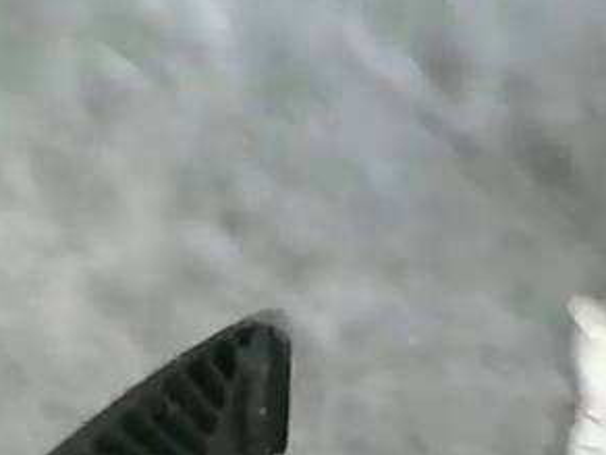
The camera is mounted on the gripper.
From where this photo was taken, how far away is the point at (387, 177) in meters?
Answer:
0.182 m
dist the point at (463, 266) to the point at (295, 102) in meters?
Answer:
0.048 m
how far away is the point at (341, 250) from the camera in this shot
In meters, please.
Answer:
0.186 m
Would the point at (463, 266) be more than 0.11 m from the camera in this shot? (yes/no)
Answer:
yes
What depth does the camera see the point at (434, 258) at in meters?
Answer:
0.187 m
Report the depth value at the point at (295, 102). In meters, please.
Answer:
0.177 m
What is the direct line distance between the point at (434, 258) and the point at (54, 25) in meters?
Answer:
0.084 m
